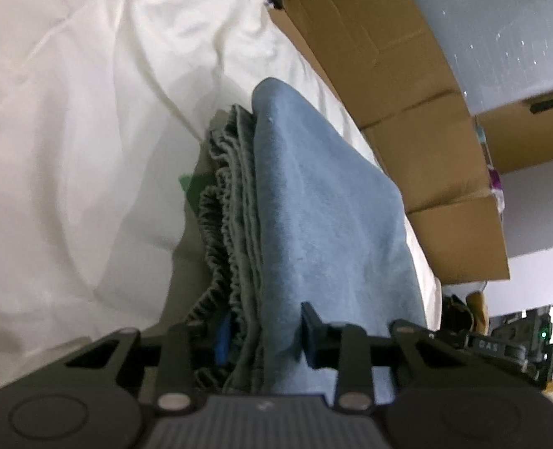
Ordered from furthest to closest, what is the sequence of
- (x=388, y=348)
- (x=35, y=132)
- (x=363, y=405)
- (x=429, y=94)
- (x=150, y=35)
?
(x=429, y=94)
(x=150, y=35)
(x=35, y=132)
(x=388, y=348)
(x=363, y=405)

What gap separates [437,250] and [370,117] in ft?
1.010

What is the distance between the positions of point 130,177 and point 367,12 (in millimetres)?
458

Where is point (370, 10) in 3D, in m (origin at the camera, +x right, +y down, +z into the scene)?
(0.153, -0.346, 0.392)

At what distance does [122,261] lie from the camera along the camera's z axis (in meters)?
0.144

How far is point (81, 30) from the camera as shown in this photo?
0.136 metres

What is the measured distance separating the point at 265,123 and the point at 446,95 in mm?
413

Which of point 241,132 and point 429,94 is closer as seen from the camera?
point 241,132

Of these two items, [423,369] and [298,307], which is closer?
[423,369]

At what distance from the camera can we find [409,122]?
47.7 cm

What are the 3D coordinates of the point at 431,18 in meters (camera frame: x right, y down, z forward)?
(0.263, -0.346, 0.383)

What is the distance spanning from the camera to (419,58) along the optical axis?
1.341 feet

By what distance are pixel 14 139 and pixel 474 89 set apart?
61.7cm

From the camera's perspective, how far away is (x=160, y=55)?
7.33 inches

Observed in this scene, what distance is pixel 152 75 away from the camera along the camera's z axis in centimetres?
18.2

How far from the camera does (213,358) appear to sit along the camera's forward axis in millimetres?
93

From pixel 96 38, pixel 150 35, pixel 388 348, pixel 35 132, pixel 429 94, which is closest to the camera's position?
pixel 388 348

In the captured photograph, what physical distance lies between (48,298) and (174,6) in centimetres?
22.4

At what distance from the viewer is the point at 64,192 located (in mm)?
124

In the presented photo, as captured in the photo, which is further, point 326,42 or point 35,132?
point 326,42

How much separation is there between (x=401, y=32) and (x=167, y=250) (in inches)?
18.68

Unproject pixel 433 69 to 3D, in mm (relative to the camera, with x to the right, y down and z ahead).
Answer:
(257, -252, 410)

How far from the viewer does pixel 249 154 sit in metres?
0.174
